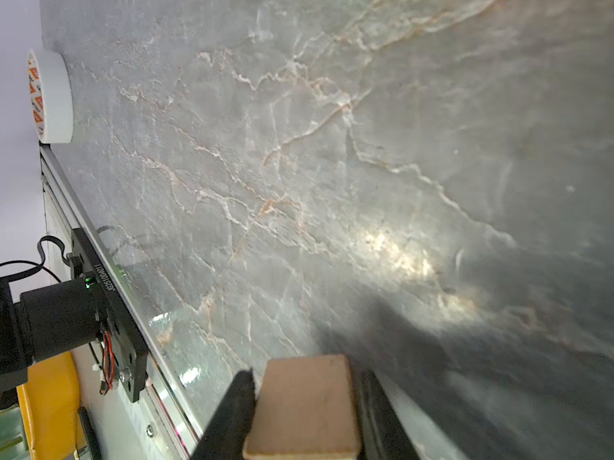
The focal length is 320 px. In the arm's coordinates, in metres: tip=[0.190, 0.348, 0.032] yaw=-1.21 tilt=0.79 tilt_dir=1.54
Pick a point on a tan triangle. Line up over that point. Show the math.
Tan triangle: at (304, 411)
Where the gripper would land: (301, 393)
Offset right in the image ≈ 0.009 m
Offset up in the image ≈ 0.005 m (measured in the arm's xy plane; from this camera angle, the point appears below the landing spot)
Image right, in the arm's axes = (cos(yaw), sin(yaw)) = (cos(-1.21), sin(-1.21)) = (0.353, -0.936)
Image up, in the arm's axes = (-sin(yaw), cos(yaw)) = (0.936, 0.353)
Move = offset right · image right + offset up · image up = 0.009 · (0.353, -0.936) + 0.005 · (0.936, 0.353) = (0.008, -0.007) m
Target = tip + move = (0.190, 0.348) + (0.008, -0.007) = (0.198, 0.341) m
Distance to move = √(0.008² + (-0.007)²) = 0.011 m
Lined up before the move (within 0.02 m)? 0.011 < 0.02, so yes
